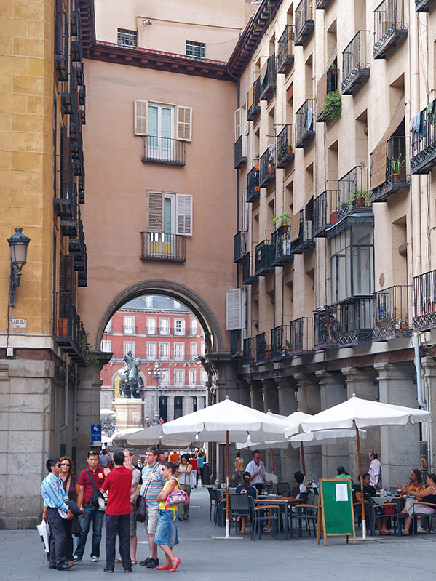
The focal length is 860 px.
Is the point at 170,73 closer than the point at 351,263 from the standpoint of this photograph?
No

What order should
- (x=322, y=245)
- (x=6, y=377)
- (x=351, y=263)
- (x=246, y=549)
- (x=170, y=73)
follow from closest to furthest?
(x=246, y=549), (x=6, y=377), (x=351, y=263), (x=322, y=245), (x=170, y=73)

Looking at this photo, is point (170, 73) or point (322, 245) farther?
point (170, 73)

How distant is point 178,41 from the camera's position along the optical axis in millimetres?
38652

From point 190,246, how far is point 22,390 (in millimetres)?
18356

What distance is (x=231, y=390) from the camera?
3681 cm

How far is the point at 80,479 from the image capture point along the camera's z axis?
44.1 feet

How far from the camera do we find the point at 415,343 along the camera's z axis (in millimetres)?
18592

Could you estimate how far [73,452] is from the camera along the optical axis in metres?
32.5

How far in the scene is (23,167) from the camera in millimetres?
19001

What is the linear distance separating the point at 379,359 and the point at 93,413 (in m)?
16.5

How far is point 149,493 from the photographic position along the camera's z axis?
41.7ft

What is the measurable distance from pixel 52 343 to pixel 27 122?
4965mm

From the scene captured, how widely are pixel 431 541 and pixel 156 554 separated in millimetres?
5482

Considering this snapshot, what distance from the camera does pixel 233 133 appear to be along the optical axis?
1476 inches

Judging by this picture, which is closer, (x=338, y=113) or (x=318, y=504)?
(x=318, y=504)

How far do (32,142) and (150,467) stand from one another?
356 inches

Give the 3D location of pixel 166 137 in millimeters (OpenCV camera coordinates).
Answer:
(-2193, -6487, 36436)

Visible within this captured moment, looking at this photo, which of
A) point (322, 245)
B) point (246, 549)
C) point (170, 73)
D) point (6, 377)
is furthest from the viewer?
point (170, 73)

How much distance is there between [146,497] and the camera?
41.8 ft

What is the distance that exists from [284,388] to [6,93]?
1597cm

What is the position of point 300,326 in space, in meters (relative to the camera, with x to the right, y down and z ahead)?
(2.63, 1.14, 27.45)

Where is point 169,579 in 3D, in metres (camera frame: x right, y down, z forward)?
(-0.65, 3.85, 11.40)
